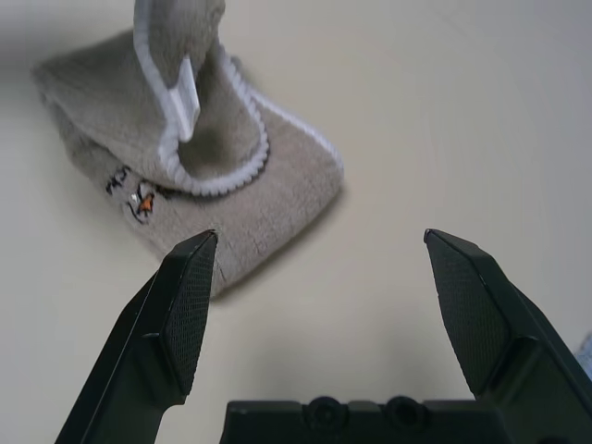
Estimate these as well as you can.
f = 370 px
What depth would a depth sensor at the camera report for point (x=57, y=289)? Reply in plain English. The depth is 22.7 cm.
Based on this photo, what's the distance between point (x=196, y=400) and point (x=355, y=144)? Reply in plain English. Estimated: 21.3 cm.
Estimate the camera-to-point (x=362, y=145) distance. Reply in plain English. Point (x=362, y=145) sits about 28.9 cm away.
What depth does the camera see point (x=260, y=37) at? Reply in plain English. 30.4 cm from the camera.
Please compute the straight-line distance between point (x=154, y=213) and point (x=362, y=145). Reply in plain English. They're about 16.7 cm apart.
